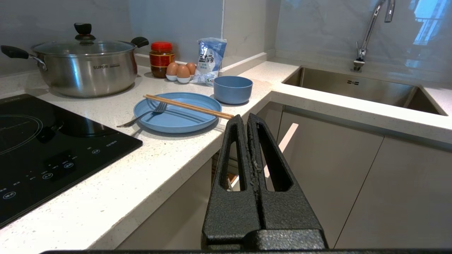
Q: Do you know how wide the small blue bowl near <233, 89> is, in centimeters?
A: 11 cm
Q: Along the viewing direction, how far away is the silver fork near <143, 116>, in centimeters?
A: 50 cm
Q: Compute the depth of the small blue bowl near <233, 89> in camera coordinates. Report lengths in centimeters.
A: 61 cm
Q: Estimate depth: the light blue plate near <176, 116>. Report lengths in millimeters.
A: 553 mm
